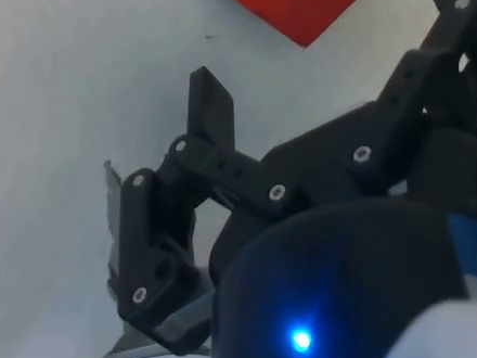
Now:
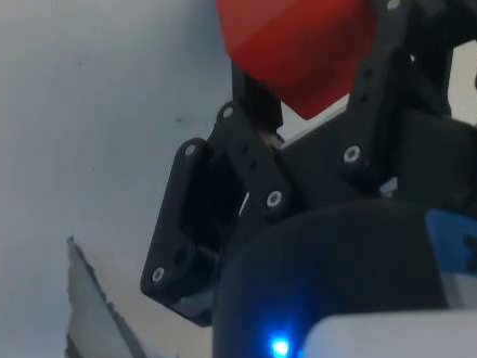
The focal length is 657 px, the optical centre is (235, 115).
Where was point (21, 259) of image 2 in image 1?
[62, 182]
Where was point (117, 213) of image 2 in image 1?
[152, 136]
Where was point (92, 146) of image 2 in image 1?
[124, 64]
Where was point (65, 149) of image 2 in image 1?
[97, 66]
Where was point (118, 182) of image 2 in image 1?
[152, 104]
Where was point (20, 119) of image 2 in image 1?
[52, 34]
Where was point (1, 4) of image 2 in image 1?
out of view
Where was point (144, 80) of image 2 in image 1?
out of view
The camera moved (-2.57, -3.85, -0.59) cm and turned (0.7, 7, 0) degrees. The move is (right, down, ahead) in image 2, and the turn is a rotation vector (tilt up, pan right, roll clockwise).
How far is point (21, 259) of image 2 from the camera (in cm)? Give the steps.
In image 1: (62, 182)
Lens distortion: small
With the camera's turn undone = (62, 182) rotated by (-0.7, -7, 0) degrees = (-27, 193)
Disparity in y = 193 - 259 = -66 px
Pixels from centre = 193 - 115 = 78 px
Depth = (focal length * move down - pixels from centre * move ahead) / disparity = (657 * (-3.85) - 78 * (-0.59)) / (-66) = (-2529.45 - (-46.02)) / (-66) = -2483.43 / (-66) = 37.6 cm
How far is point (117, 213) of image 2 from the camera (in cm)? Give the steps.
In image 1: (152, 136)
Lens distortion: small
With the camera's turn undone = (152, 136) rotated by (-0.7, -7, 0) degrees = (69, 145)
Disparity in y = 145 - 213 = -68 px
Pixels from centre = 145 - 115 = 30 px
Depth = (focal length * move down - pixels from centre * move ahead) / disparity = (657 * (-3.85) - 30 * (-0.59)) / (-68) = (-2529.45 - (-17.7)) / (-68) = -2511.75 / (-68) = 36.9 cm
